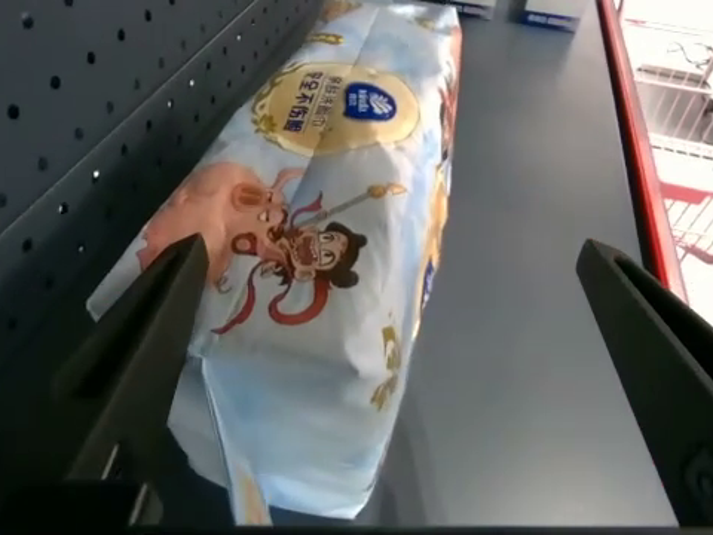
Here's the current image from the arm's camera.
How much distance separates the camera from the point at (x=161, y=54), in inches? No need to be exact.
approx. 12 inches
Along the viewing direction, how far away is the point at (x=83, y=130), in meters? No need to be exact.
approx. 0.25 meters
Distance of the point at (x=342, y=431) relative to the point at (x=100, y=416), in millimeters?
approx. 57 millimeters
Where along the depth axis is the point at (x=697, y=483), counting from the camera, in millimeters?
approx. 78 millimeters
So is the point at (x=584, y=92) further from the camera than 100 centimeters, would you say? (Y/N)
N
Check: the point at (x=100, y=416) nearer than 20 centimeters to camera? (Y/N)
Y
